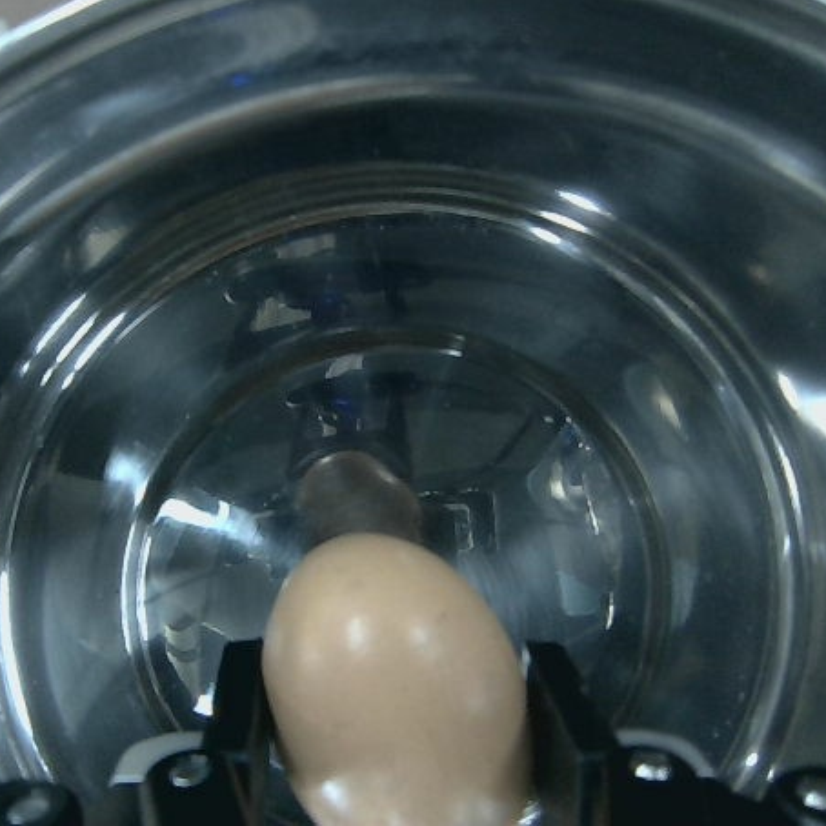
For alignment with the egg, how much vertical motion in the tool frame does the gripper need? I need it in cm. No need to be exact. -> up 2
